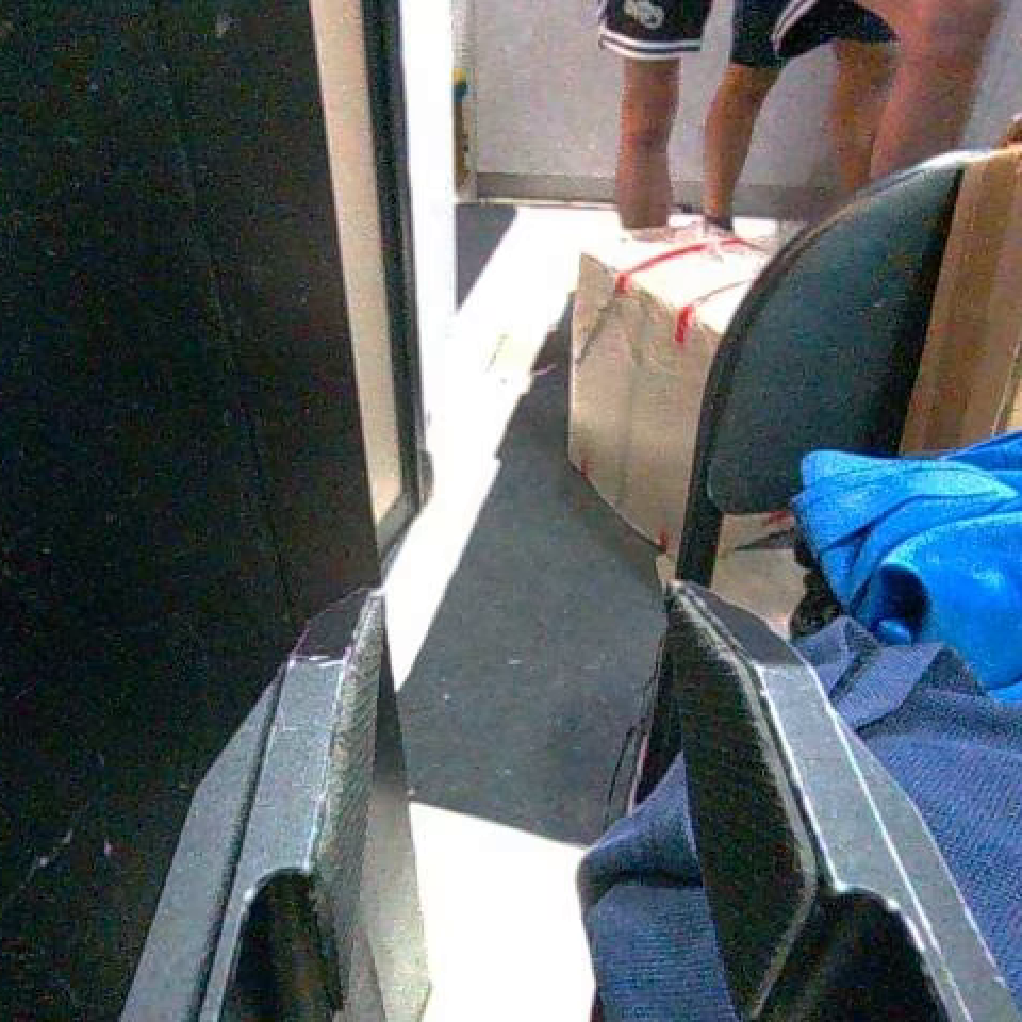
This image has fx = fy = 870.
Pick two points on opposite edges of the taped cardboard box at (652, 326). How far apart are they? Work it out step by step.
True size ~ 36.5 cm
Edges: (602, 494), (680, 235)
Size in the image = sqrt((680 - 602)**2 + (494 - 235)**2) = 270 px
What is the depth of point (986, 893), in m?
0.162
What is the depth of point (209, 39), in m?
0.239
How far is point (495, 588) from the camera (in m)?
1.161
